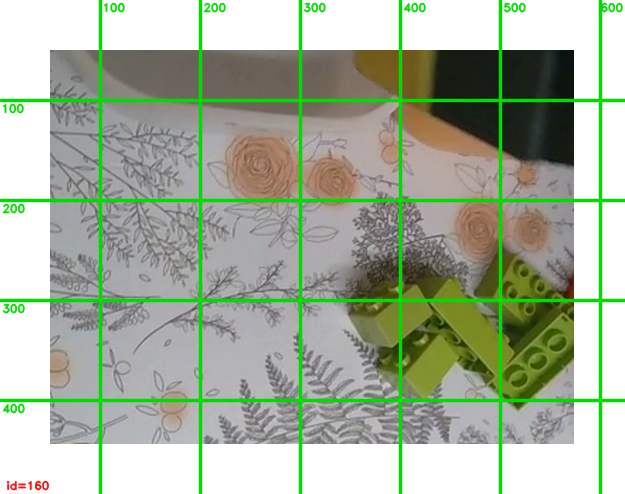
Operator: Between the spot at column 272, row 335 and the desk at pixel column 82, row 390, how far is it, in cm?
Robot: roughly 9.6 centimeters
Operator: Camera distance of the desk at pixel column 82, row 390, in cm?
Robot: roughly 25.8 centimeters
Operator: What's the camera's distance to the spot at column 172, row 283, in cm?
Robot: roughly 27.6 centimeters
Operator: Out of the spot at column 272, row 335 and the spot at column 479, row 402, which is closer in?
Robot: the spot at column 272, row 335
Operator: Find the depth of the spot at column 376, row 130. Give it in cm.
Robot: roughly 32.5 centimeters
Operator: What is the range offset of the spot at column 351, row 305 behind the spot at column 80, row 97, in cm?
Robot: roughly 4.6 centimeters
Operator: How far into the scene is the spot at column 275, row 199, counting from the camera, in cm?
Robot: roughly 29.9 centimeters
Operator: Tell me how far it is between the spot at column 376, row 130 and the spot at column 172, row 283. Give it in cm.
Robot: roughly 14.6 centimeters
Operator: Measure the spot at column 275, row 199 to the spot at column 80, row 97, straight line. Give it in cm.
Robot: roughly 10.7 centimeters
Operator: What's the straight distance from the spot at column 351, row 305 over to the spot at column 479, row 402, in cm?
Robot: roughly 10.9 centimeters
